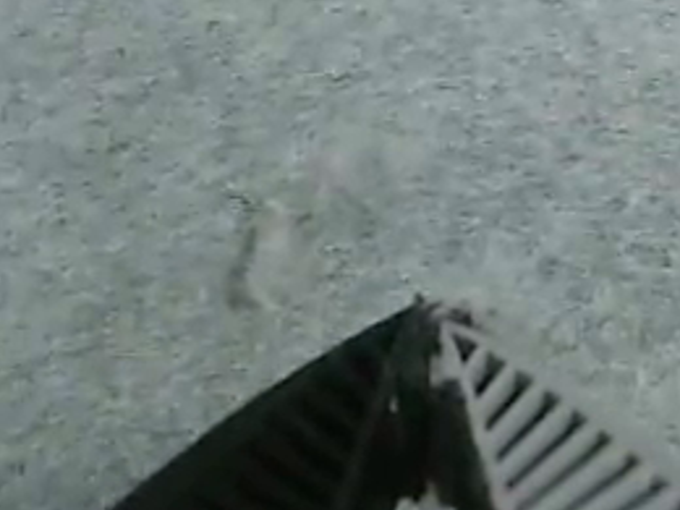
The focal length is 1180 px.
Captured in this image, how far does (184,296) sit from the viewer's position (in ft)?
0.990

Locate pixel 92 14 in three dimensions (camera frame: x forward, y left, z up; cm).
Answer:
(41.3, 8.4, 8.3)

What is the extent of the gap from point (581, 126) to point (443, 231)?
0.058 m

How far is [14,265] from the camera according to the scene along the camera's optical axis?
0.320m

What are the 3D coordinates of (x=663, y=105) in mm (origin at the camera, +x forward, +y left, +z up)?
(334, -94, 43)

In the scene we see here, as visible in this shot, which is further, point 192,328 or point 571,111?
point 571,111

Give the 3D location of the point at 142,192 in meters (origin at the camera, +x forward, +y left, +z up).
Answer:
(0.336, 0.054, 0.018)

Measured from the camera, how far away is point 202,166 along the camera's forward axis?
1.121ft

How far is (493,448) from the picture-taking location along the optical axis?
0.106m

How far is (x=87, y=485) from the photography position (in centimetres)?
26.2

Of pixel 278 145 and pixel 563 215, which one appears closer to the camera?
pixel 563 215

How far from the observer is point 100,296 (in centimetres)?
30.6

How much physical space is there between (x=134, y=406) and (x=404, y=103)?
0.126 m

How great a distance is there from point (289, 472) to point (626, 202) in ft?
0.711

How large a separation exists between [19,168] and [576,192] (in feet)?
0.525

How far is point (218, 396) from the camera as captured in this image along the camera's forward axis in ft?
0.901

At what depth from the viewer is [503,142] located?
33.0cm

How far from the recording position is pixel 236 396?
10.72 inches

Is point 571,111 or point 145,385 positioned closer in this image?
point 145,385
